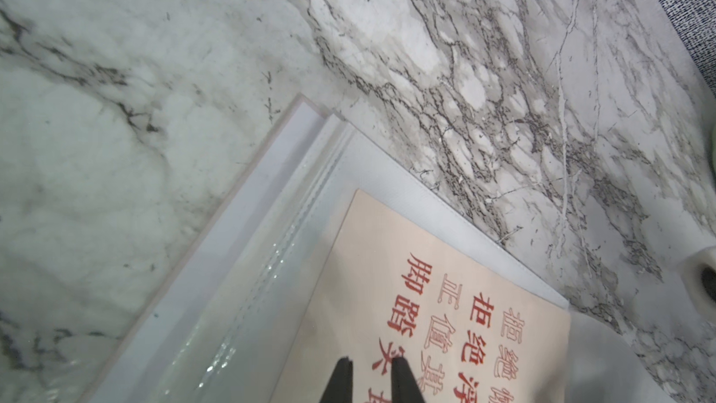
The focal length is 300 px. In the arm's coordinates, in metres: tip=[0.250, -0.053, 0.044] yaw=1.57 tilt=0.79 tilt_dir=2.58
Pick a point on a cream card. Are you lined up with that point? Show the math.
Cream card: at (406, 299)
Where the gripper would land, going straight down: (340, 352)
Gap right in the image ≈ 0.031 m
Gap up in the image ≈ 0.017 m
Image right, in the arm's axes = (cos(yaw), sin(yaw)) = (cos(1.57), sin(1.57)) = (0.001, 1.000)
Image up, in the arm's axes = (-sin(yaw), cos(yaw)) = (-1.000, 0.001)
Move = gap right * image right + gap up * image up = 0.031 * (0.001, 1.000) + 0.017 * (-1.000, 0.001) = (-0.017, 0.031) m
New position = tip + move = (0.250, -0.053) + (-0.017, 0.031) = (0.233, -0.022) m
Length of the move = sqrt((-0.017)^2 + 0.031^2) = 0.035 m
Lined up (within 0.02 m)? 0.035 >= 0.02, so no
